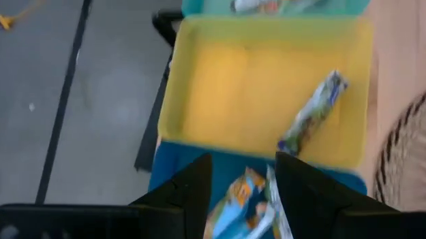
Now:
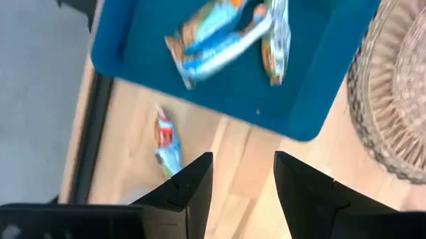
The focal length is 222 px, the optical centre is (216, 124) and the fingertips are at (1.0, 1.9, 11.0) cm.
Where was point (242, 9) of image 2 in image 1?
[247, 204]
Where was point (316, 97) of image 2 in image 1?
out of view
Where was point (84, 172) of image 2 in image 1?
out of view
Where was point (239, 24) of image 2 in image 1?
[248, 213]
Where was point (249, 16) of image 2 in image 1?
[254, 210]
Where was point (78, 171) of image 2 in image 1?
out of view
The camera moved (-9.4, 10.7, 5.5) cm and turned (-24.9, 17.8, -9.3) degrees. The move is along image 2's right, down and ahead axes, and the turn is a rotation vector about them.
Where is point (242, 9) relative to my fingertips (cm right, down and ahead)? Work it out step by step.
Same point in image 1: (247, 204)
Lens distortion: small
With the camera's turn undone = (247, 204) rotated by (24.9, -17.8, 9.3) degrees = (172, 102)
Parallax in y = 102 − 9 = 93 px
Pixels from centre = 102 − 124 = -22 px
Depth = (focal length × move down − pixels from centre × move ahead) / parallax = (222 × 10.7 − (-22) × 5.5) / 93 = (2375.4 − (-121)) / 93 = 2496.4 / 93 = 26.8 cm
Right of the camera = (x − centre x) × depth / focal length = (242 − 216) × 26.8 / 222 = 3.1 cm
Down from the camera = (y − centre y) × depth / focal length = (9 − 124) × 26.8 / 222 = -13.9 cm
Offset = (right, down, depth) − fingertips = (3.1, -13.9, 26.8) − (1.0, 1.9, 11.0) = (2.1, -15.8, 15.8) cm
Between the fingers? no
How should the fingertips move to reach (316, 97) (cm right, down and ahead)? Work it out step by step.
Same point in image 1: out of view, so can't triangulate
Depth ≈ 26.9 cm
Right of the camera = (x − centre x) × depth / focal length = (316 − 216) × 26.9 / 222 = 12.1 cm
Down from the camera = (y − centre y) × depth / focal length = (97 − 124) × 26.9 / 222 = -3.3 cm
Offset = (right, down, depth) − fingertips = (12.1, -3.3, 26.9) − (1.0, 1.9, 11.0) = (11.1, -5.2, 15.9) cm
Between the fingers? no
